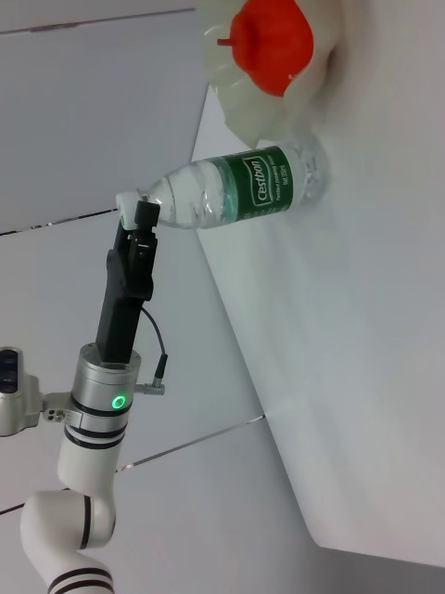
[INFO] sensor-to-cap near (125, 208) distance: 18.4 inches.
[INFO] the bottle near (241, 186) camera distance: 18.8 inches.
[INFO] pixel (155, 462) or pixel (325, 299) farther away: Pixel (155, 462).
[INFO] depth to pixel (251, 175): 18.9 inches.
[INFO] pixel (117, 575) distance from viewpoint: 30.8 inches.
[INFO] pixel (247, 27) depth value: 17.7 inches.
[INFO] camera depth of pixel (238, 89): 22.1 inches.
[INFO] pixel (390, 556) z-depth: 24.2 inches.
